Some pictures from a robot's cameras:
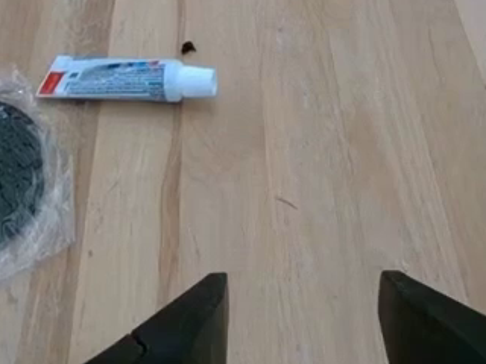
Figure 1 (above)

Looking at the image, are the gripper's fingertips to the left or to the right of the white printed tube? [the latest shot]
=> Right.
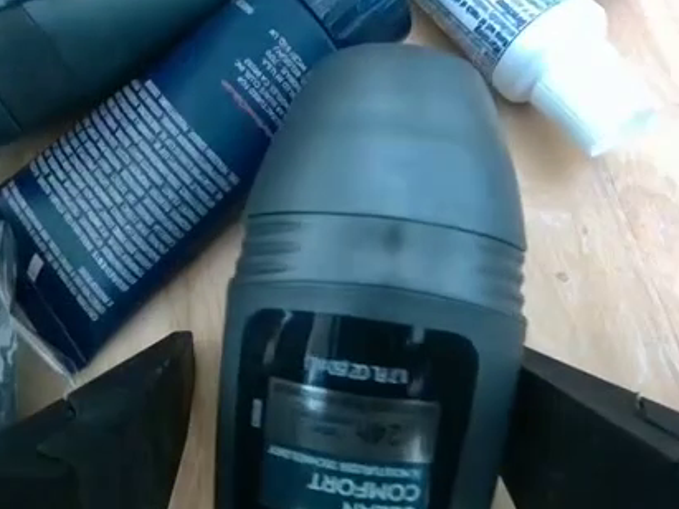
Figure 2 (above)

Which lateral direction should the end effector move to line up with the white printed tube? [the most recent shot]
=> Right.
